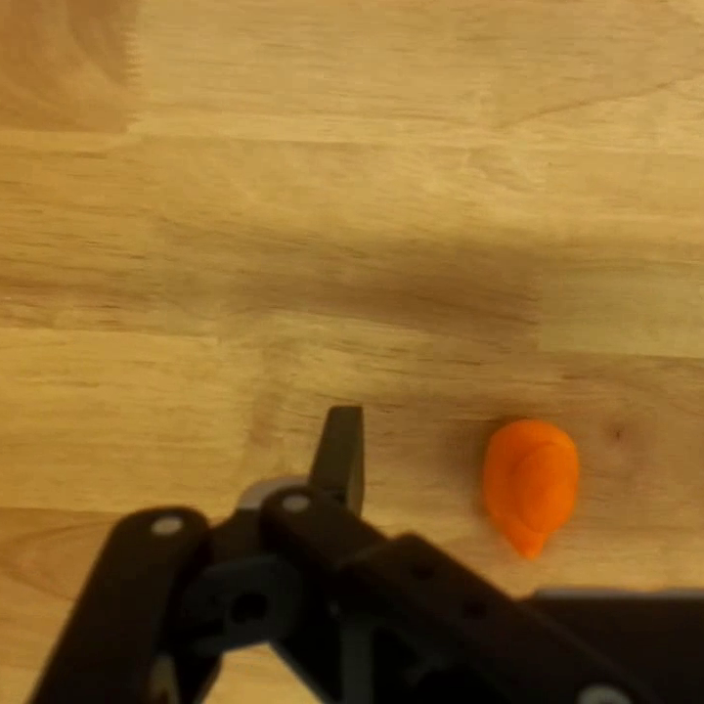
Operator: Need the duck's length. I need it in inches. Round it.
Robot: 2 inches
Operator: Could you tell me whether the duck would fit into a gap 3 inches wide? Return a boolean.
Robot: true
